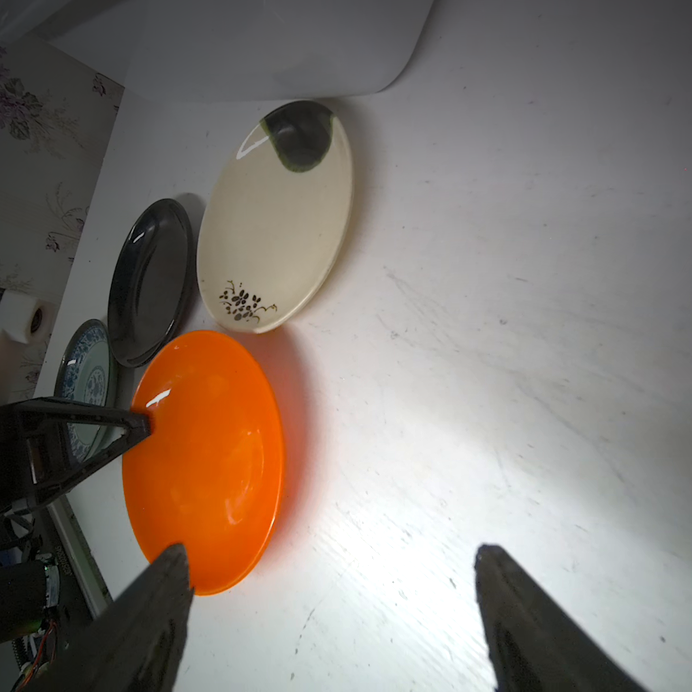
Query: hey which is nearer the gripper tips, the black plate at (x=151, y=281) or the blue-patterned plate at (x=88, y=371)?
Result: black plate
